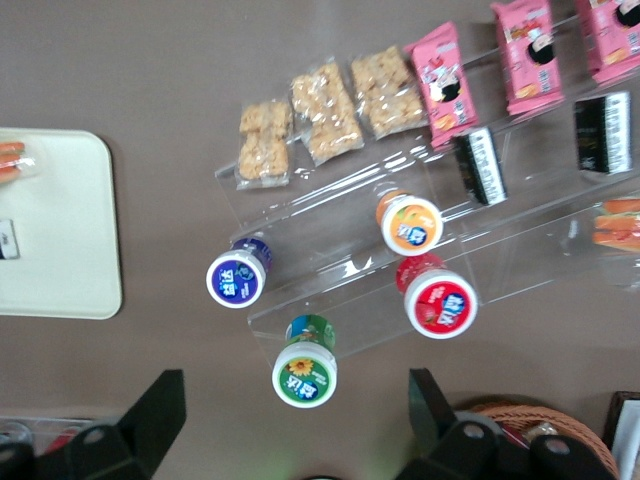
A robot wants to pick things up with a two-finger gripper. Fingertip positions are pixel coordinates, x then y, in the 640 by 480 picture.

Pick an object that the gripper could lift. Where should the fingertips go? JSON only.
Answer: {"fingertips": [[213, 249], [271, 295]]}

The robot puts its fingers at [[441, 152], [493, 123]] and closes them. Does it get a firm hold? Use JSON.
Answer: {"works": true}

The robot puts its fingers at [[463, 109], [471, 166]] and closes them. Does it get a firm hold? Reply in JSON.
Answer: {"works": false, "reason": "finger_hits_object"}

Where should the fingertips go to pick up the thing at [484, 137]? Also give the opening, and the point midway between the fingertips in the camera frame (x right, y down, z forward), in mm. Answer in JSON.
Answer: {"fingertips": [[441, 179], [510, 152]], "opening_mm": 75, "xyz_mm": [157, -77, 398]}

